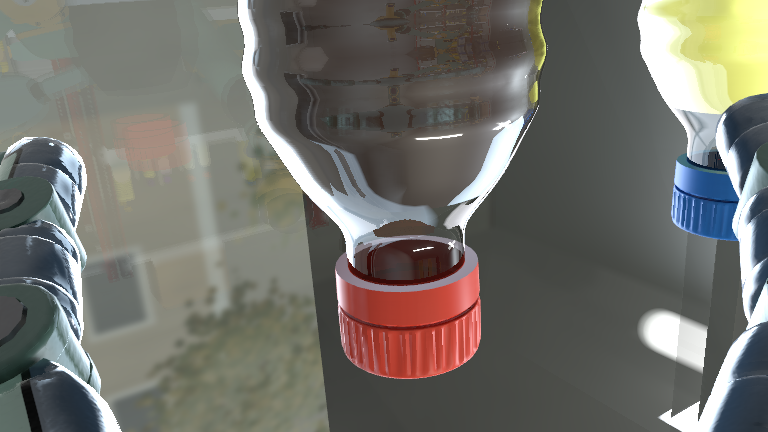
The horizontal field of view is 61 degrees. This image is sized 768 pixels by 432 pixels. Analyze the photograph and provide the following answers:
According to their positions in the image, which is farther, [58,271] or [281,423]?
[281,423]

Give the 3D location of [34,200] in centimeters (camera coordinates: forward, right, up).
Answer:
(7.8, -4.2, 0.2)

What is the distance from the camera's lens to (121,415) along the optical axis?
1966 mm

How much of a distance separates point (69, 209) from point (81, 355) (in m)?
0.026

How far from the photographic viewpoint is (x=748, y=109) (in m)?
0.084

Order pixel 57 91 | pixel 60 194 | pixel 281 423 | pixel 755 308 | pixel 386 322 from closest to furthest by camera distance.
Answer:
pixel 755 308 → pixel 60 194 → pixel 386 322 → pixel 57 91 → pixel 281 423

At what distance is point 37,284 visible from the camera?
0.220ft

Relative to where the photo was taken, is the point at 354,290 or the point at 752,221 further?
the point at 354,290

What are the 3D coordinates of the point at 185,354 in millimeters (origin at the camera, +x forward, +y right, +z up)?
(2029, -623, -434)

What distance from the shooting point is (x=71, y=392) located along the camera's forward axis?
0.184 ft

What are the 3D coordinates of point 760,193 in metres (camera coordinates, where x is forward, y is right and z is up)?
(0.072, 0.042, 0.002)

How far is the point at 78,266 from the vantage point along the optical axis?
0.252 feet

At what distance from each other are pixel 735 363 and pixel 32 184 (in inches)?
3.14

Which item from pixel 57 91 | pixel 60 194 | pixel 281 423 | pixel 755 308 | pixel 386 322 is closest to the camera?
pixel 755 308

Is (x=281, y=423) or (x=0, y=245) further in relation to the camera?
(x=281, y=423)

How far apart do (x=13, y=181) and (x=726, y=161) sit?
9.1 cm

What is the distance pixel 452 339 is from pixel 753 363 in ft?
0.276

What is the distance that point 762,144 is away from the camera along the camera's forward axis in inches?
3.06

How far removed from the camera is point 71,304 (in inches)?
2.73

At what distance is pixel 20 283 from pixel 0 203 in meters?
0.017

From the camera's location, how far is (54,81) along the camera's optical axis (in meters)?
1.654

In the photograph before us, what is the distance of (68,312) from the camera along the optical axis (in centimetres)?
6.8
